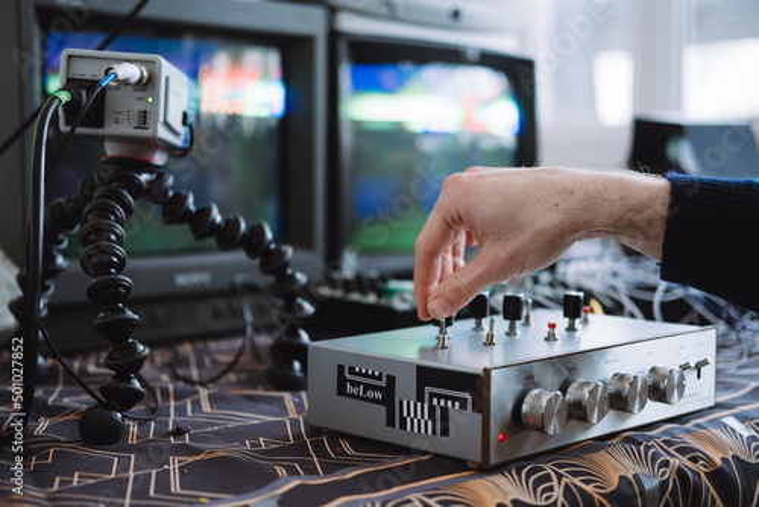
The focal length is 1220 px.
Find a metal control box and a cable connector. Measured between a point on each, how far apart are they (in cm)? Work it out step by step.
Metal control box: at (509, 383), depth ≈ 77.1 cm
Cable connector: at (128, 73), depth ≈ 86.4 cm
Difference in the image plane ≈ 33.5 cm
Depth difference = 86.4 - 77.1 = 9.3 cm
Total distance = √(difference in the image plane² + depth difference²) = √(33.5² + 9.3²) = 34.8 cm
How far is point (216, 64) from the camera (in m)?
1.254
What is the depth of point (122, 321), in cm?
84.5
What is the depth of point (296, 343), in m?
1.017
